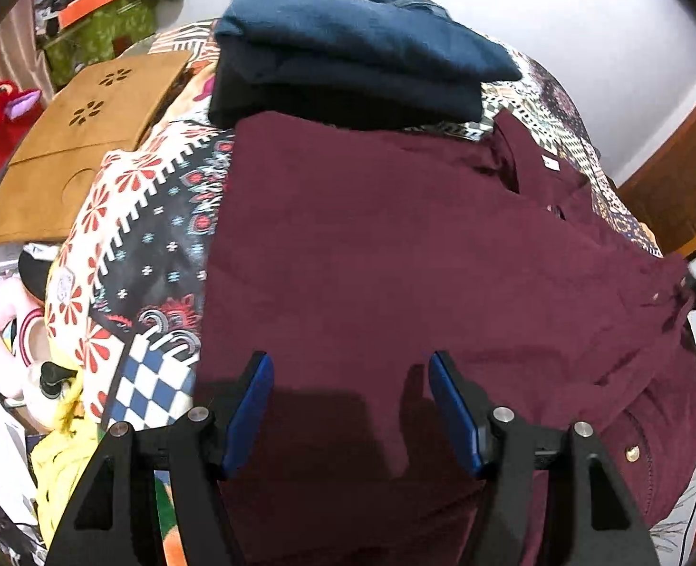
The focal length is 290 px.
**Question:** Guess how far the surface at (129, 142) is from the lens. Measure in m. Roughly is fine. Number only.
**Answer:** 0.30

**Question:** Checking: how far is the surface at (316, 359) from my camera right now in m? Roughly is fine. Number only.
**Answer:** 0.13

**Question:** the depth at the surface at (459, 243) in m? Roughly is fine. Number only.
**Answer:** 0.17

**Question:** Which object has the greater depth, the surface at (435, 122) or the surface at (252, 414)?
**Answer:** surface at (435, 122)

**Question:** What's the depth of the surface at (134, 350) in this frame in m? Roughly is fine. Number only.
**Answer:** 0.13

